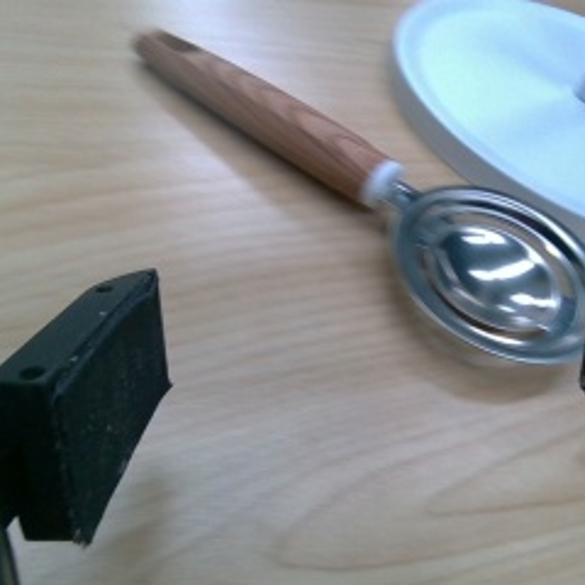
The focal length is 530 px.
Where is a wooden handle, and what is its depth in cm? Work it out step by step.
Pixel: (330, 152)
Edge pixels: (249, 134), (277, 88)
Size in pixels = sqrt((277 - 249)^2 + (134 - 88)^2) = 54 px
True size ≈ 1.9 cm
Depth = focal length * true size / size in pixels = 530 * 1.9 / 54 = 18.6 cm
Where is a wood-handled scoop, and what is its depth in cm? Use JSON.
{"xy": [496, 266], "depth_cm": 17.0}
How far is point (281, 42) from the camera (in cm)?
25.2
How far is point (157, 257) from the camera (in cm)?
15.8
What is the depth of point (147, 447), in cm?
12.3
